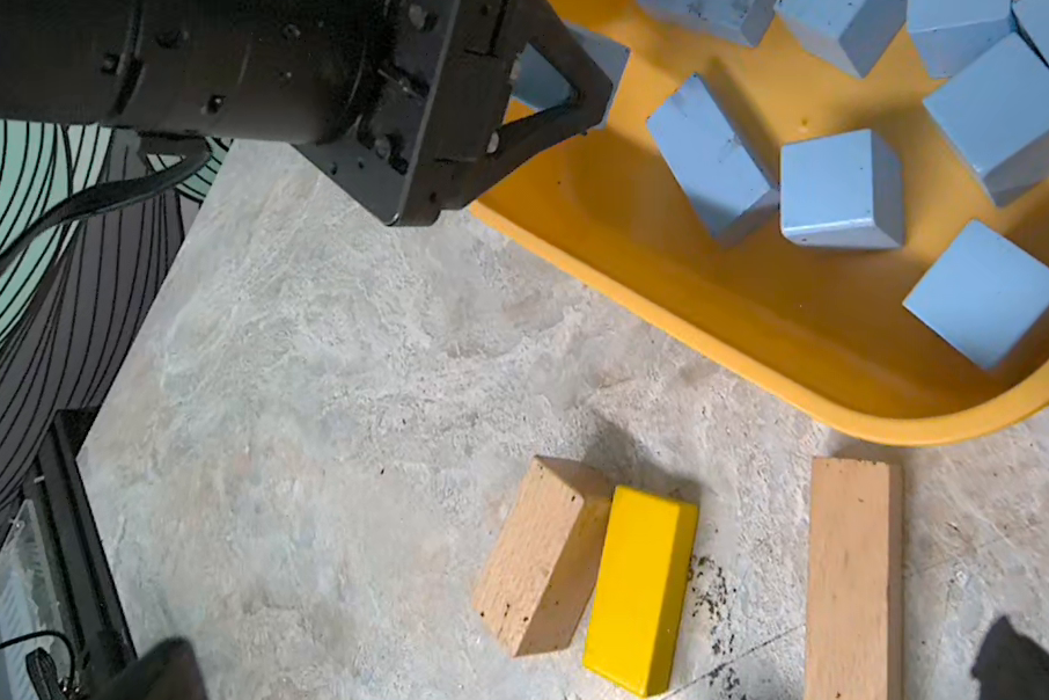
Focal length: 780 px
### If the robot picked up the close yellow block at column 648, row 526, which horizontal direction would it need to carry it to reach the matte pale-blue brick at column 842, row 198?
Right

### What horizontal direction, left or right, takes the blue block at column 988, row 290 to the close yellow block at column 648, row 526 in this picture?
Left

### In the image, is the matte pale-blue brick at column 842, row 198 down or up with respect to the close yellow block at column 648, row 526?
Up

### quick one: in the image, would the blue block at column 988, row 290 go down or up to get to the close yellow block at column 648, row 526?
Down

